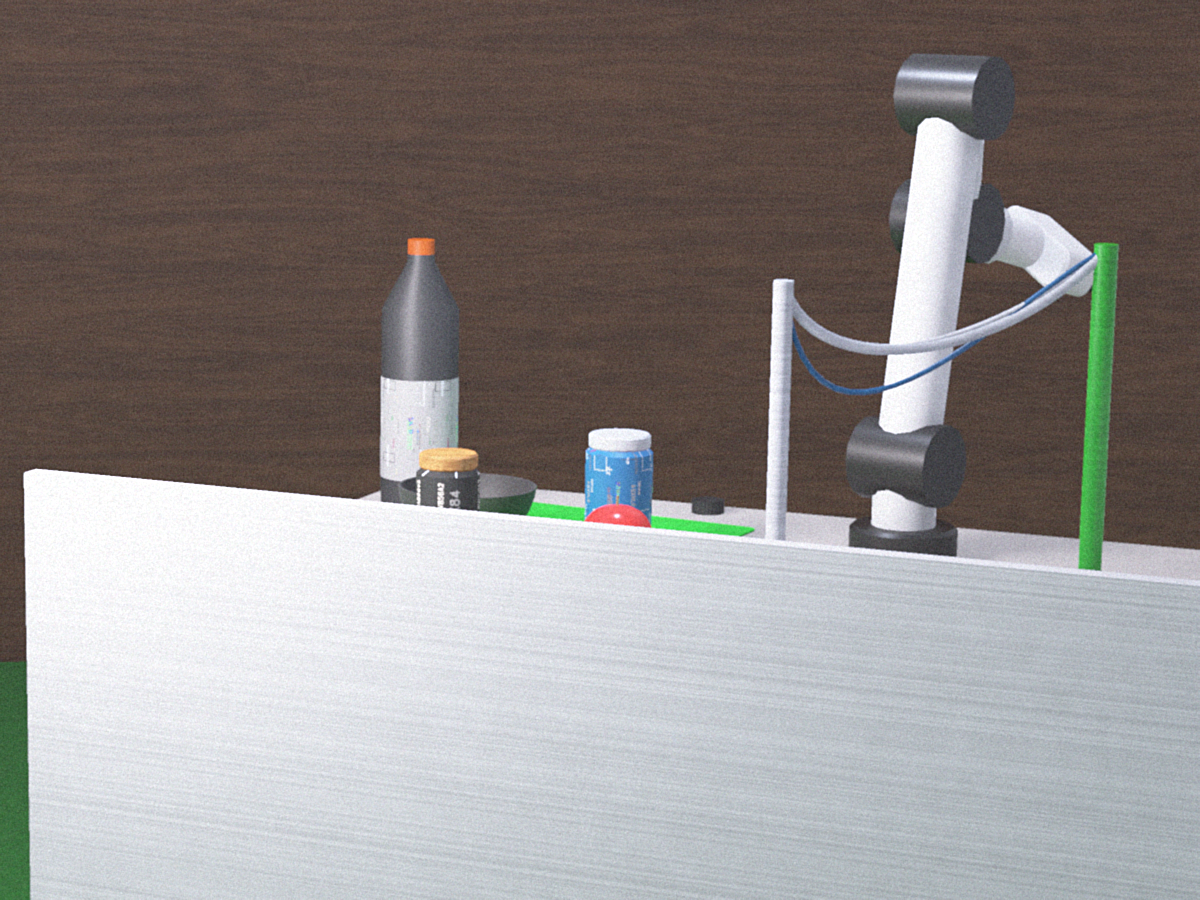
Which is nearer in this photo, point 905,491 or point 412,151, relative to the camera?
point 905,491

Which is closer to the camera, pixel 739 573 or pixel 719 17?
pixel 739 573

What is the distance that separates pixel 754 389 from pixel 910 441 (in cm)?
273.3

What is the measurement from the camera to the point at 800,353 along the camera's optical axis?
8.509 ft

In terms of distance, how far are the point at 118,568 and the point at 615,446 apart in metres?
0.587

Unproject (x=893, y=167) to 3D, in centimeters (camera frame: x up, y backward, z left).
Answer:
(57.4, -560.2, -59.7)

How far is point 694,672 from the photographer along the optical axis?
236.1 centimetres

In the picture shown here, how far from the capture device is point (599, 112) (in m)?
5.490

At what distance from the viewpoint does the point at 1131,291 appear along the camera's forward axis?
5.726 metres

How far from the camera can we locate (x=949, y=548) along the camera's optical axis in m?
2.930

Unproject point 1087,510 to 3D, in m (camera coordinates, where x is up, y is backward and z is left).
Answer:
(-0.058, -2.663, -0.471)

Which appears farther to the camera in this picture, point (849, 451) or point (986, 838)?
point (849, 451)

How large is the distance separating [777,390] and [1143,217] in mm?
3284

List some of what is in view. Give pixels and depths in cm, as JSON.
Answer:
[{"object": "cap", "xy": [707, 506], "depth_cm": 317.0}]

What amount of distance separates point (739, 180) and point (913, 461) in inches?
107.11

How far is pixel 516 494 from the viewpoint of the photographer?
294.3 centimetres

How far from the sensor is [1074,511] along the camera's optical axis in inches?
227.90

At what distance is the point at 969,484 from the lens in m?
5.743
